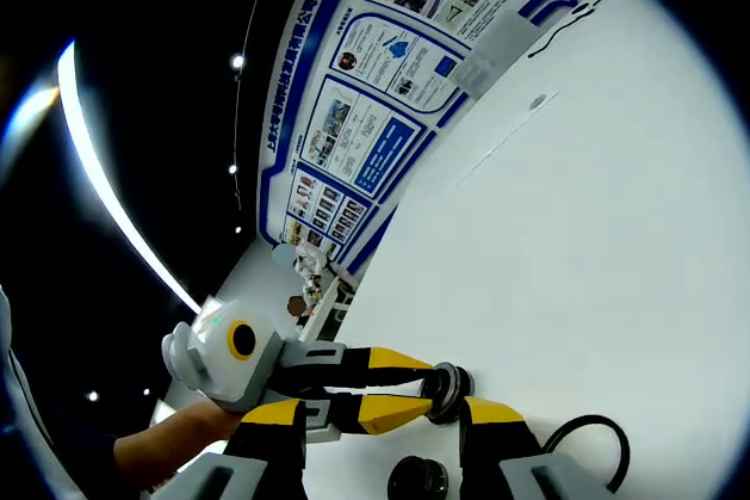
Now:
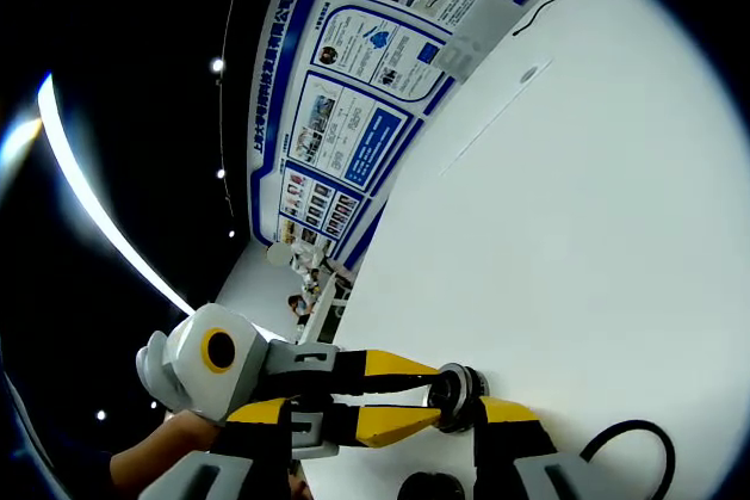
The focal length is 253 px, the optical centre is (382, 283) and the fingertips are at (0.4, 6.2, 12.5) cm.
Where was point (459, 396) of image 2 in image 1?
[448, 389]
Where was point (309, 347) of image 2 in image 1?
[319, 344]
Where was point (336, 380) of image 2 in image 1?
[343, 371]
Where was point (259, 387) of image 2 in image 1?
[273, 376]
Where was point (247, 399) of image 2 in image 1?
[262, 386]
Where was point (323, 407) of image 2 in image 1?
[330, 395]
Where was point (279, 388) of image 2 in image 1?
[292, 380]
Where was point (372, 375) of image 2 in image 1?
[375, 367]
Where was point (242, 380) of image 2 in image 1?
[259, 368]
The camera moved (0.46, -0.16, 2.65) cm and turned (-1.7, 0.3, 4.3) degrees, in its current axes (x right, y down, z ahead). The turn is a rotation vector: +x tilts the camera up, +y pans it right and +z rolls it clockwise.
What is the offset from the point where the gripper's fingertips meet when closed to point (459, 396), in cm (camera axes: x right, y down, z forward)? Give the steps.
Same point in image 1: (448, 389)
Lens distortion: large, but it mostly cancels out here
With the camera's turn undone = (448, 389) rotated by (1.7, -0.3, -4.3) degrees = (453, 375)
Shift in y = 375 - 396 = -21 px
Pixels from centre = 375 - 283 = 92 px
Depth = (focal length * move down - pixels from centre * move ahead) / shift = (253 * (-0.16) - 92 * 2.65) / (-21) = (-40.48 - 243.8) / (-21) = -284.28 / (-21) = 13.5 cm
Right of the camera ≈ 4.5 cm
Down from the camera ≈ 6.7 cm
From the fingertips = (right, down, depth) - fingertips = (4.5, 6.7, 13.5) - (0.4, 6.2, 12.5) = (4.1, 0.5, 1.0) cm
Between the fingers? maybe
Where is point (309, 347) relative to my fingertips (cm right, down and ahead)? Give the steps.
Same point in image 1: (319, 344)
Lens distortion: too large to triangulate
Estimated depth ≈ 17.8 cm
Right of the camera ≈ -5.5 cm
Down from the camera ≈ 4.8 cm
From the fingertips = (right, down, depth) - fingertips = (-5.5, 4.8, 17.8) - (0.4, 6.2, 12.5) = (-5.9, -1.4, 5.3) cm
Between the fingers? no
